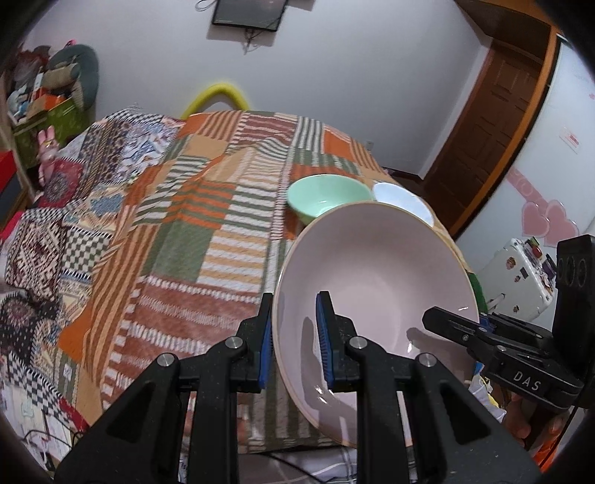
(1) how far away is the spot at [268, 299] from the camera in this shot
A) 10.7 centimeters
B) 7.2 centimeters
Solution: A)
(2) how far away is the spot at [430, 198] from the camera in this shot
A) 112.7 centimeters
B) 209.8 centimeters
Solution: B)
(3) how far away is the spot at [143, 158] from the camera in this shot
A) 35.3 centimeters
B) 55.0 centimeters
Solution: B)
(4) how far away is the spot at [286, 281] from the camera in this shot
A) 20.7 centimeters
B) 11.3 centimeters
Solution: B)
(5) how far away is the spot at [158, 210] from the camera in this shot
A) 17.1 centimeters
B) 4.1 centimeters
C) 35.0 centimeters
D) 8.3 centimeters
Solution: C)
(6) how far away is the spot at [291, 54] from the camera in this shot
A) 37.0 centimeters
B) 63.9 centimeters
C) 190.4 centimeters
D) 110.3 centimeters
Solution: D)
